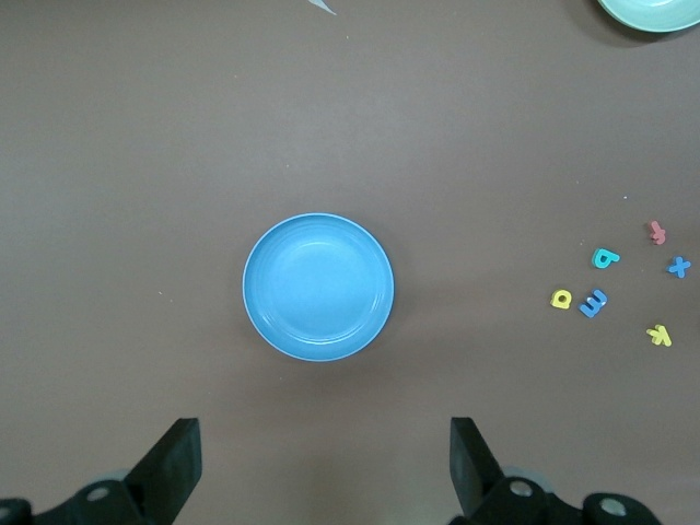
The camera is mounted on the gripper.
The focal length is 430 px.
Input: Please work out how wide the blue plate near x=317, y=273 is. Roughly is fine.
Output: Something like 20 cm.
